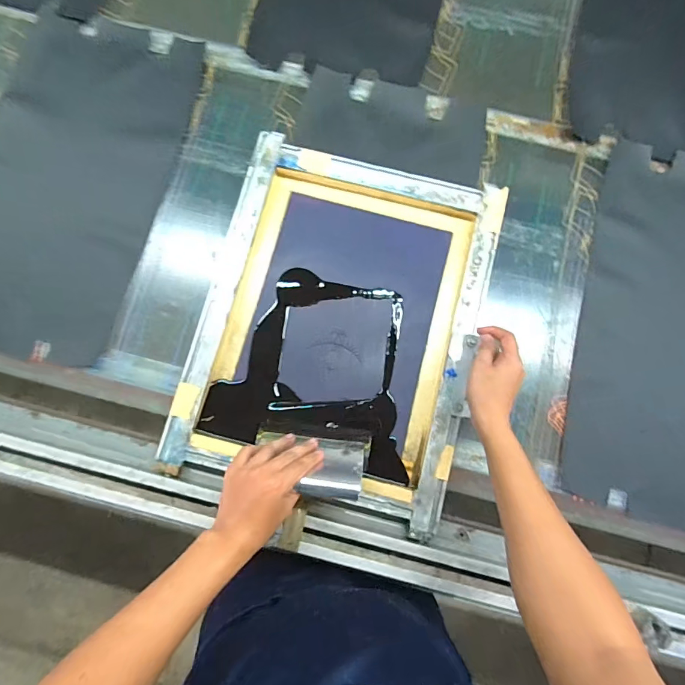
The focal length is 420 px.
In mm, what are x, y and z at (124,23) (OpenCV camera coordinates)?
(-373, -546, 719)

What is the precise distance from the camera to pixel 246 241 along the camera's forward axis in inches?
25.49

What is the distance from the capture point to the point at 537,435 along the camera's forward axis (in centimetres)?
61.9

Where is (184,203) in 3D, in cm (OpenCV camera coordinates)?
(-25.4, -22.4, 67.6)

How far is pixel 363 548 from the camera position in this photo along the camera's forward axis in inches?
22.89

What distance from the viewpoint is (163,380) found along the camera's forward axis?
62.8cm

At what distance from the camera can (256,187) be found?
2.139 feet

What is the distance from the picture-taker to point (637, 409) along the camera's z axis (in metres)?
0.727

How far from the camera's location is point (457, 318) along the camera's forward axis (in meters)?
0.622

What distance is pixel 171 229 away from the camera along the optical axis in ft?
2.182

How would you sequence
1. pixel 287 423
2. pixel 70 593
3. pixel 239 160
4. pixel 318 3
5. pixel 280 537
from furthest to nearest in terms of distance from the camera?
pixel 70 593, pixel 318 3, pixel 239 160, pixel 287 423, pixel 280 537

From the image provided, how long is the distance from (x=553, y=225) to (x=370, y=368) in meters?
0.381

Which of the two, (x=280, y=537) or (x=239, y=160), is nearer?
(x=280, y=537)

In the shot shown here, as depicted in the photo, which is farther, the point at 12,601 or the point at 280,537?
the point at 12,601

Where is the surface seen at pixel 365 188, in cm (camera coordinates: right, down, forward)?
(3.6, -23.8, 65.0)

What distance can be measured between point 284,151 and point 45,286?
42.2 centimetres

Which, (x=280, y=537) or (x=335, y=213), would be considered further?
(x=335, y=213)

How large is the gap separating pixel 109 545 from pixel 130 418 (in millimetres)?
967

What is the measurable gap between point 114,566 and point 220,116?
138.6 centimetres

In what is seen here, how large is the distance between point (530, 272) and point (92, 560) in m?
1.543

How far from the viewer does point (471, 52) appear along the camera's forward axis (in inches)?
29.01

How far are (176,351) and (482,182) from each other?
549mm

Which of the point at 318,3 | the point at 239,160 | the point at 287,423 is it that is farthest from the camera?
the point at 318,3
